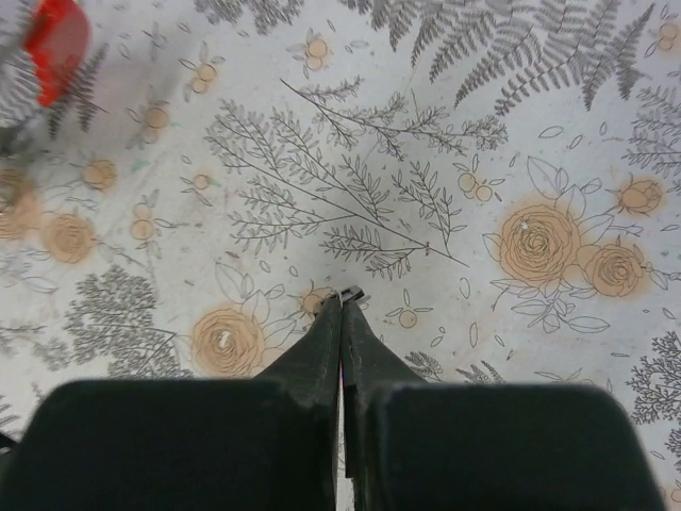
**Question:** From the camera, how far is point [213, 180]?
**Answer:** 8.7 in.

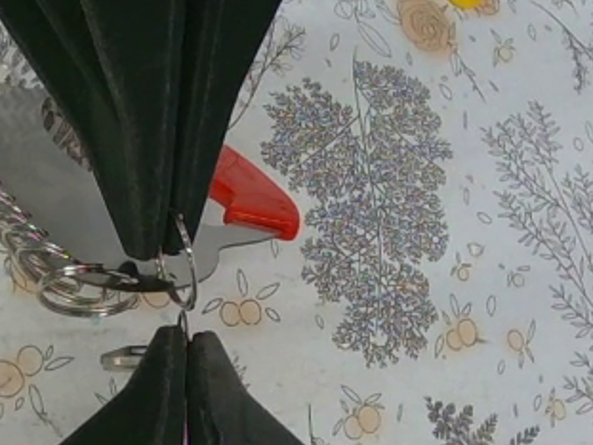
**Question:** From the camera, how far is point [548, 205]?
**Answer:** 13.9 in.

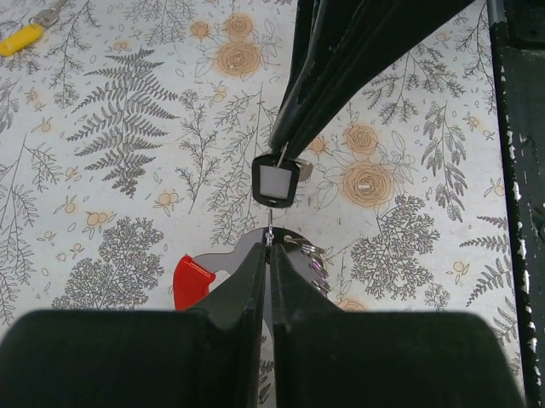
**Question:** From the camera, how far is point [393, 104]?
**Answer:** 11.3 in.

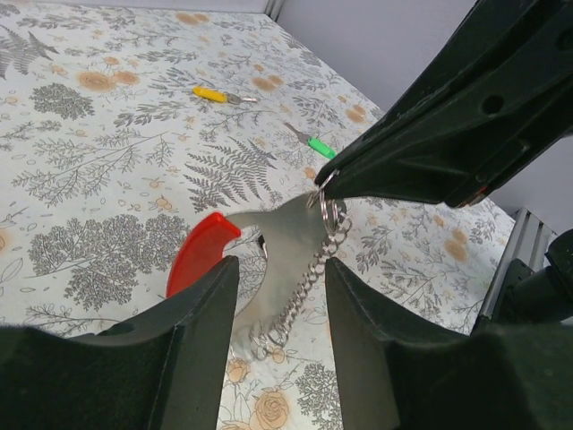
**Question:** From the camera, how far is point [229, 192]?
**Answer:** 15.4 in.

